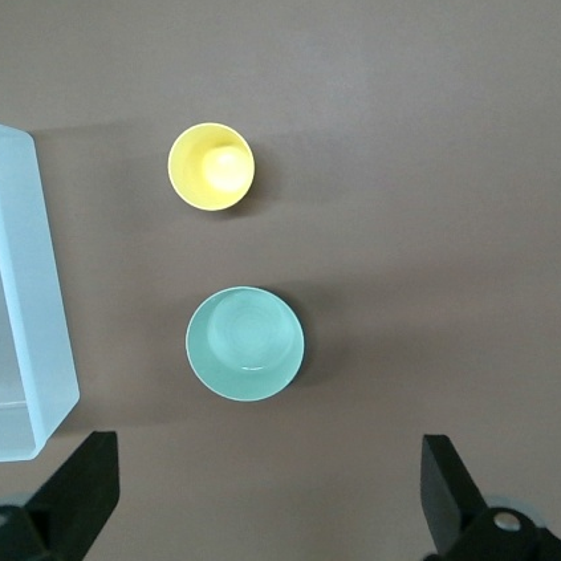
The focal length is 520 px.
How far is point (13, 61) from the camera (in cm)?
52.6
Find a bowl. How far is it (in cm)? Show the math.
Pixel: (243, 334)
Opposite edges: (186, 344), (303, 344)
Apparent size = 303 − 186 = 117 px
Actual size ≈ 12.2 cm
Depth = focal length × actual size / apparent size = 520 × 12.2 / 117 = 54.2 cm
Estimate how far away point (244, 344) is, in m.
0.563
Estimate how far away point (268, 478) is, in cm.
58.8
